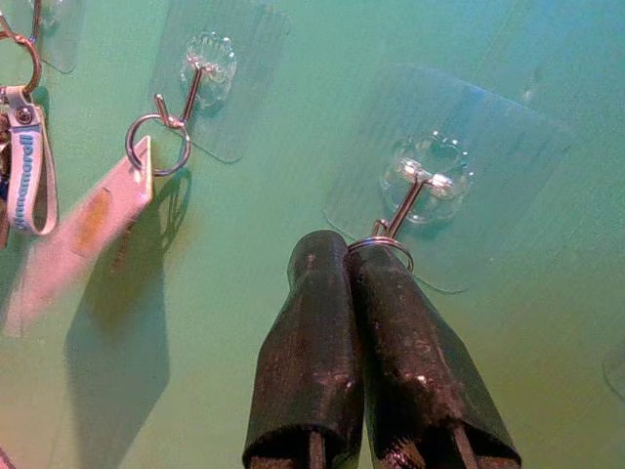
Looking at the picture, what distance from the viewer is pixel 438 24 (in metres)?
0.112

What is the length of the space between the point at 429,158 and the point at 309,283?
0.070 m

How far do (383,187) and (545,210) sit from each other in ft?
0.157

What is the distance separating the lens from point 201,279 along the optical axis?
0.583 feet

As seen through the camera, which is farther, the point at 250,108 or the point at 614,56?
the point at 250,108

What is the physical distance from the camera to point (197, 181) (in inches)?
6.71

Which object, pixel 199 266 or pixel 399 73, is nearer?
pixel 399 73

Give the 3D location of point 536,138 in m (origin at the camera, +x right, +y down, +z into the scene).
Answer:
(0.062, -0.025, 0.108)

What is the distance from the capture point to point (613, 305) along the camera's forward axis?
4.16 inches

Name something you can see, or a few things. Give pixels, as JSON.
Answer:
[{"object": "key ring", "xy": [384, 245]}]

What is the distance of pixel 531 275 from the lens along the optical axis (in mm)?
116

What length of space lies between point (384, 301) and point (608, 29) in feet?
0.301

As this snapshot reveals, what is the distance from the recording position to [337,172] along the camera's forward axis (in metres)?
0.137

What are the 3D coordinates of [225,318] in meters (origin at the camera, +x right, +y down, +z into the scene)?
(-0.038, 0.039, 0.174)

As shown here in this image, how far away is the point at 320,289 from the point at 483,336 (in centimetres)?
8.0

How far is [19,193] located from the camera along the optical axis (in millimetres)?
208

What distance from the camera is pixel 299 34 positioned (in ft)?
0.448

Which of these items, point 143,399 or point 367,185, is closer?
point 367,185
